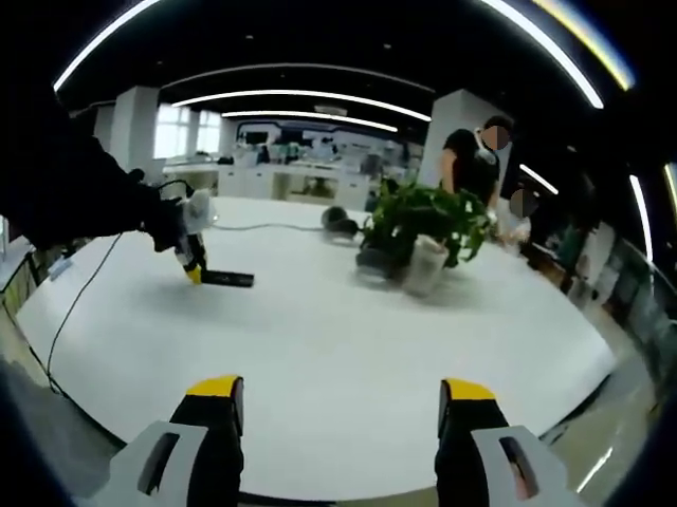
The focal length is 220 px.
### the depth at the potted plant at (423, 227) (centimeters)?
50.7cm

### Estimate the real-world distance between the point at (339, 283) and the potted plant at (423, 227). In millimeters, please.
245mm

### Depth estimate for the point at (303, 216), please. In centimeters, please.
92.5cm

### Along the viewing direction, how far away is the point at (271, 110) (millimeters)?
3480mm

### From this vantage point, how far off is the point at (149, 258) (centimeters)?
46.3cm

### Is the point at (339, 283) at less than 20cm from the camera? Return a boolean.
false

